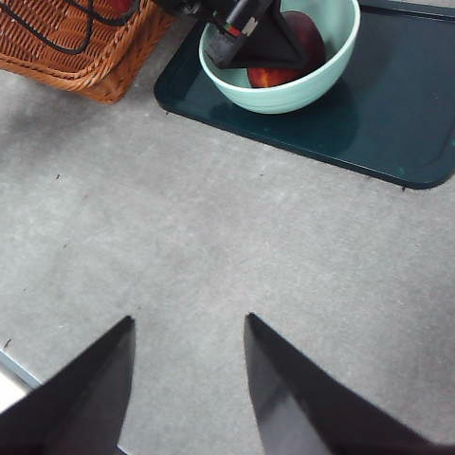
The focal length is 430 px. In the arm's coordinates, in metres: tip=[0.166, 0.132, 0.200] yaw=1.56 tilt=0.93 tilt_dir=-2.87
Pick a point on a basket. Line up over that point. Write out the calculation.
Basket: at (100, 73)
Going straight down, the gripper lands at: (287, 403)
Gap right in the picture ≈ -0.118 m
Gap up in the picture ≈ 0.257 m
Picture right, in the arm's axes = (cos(yaw), sin(yaw)) = (cos(1.56), sin(1.56)) = (0.011, 1.000)
Picture up, in the arm's axes = (-sin(yaw), cos(yaw)) = (-1.000, 0.011)
Move = gap right · picture right + gap up · picture up = -0.118 · (0.011, 1.000) + 0.257 · (-1.000, 0.011) = (-0.258, -0.115) m
New position = tip + move = (0.166, 0.132) + (-0.258, -0.115) = (-0.092, 0.017) m
Length of the move = √((-0.258)² + (-0.115)²) = 0.282 m
Lined up before moving (within 0.02 m)? 0.282 ≥ 0.02, so no
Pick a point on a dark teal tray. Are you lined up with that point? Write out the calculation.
Dark teal tray: at (398, 120)
Going straight down, the gripper lands at: (287, 403)
Gap right in the picture ≈ 0.106 m
Gap up in the picture ≈ 0.194 m
Picture right, in the arm's axes = (cos(yaw), sin(yaw)) = (cos(1.56), sin(1.56)) = (0.011, 1.000)
Picture up, in the arm's axes = (-sin(yaw), cos(yaw)) = (-1.000, 0.011)
Move = gap right · picture right + gap up · picture up = 0.106 · (0.011, 1.000) + 0.194 · (-1.000, 0.011) = (-0.193, 0.108) m
New position = tip + move = (0.166, 0.132) + (-0.193, 0.108) = (-0.027, 0.240) m
Length of the move = √((-0.193)² + 0.108²) = 0.221 m
Lined up (within 0.02 m)? 0.221 ≥ 0.02, so no
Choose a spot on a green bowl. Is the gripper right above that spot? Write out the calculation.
Green bowl: at (336, 18)
Going straight down, the gripper lands at: (287, 403)
Gap right in the picture ≈ 0.075 m
Gap up in the picture ≈ 0.268 m
Picture right, in the arm's axes = (cos(yaw), sin(yaw)) = (cos(1.56), sin(1.56)) = (0.011, 1.000)
Picture up, in the arm's axes = (-sin(yaw), cos(yaw)) = (-1.000, 0.011)
Move = gap right · picture right + gap up · picture up = 0.075 · (0.011, 1.000) + 0.268 · (-1.000, 0.011) = (-0.267, 0.078) m
New position = tip + move = (0.166, 0.132) + (-0.267, 0.078) = (-0.101, 0.210) m
Length of the move = √((-0.267)² + 0.078²) = 0.278 m
Lined up (within 0.02 m)? 0.278 ≥ 0.02, so no
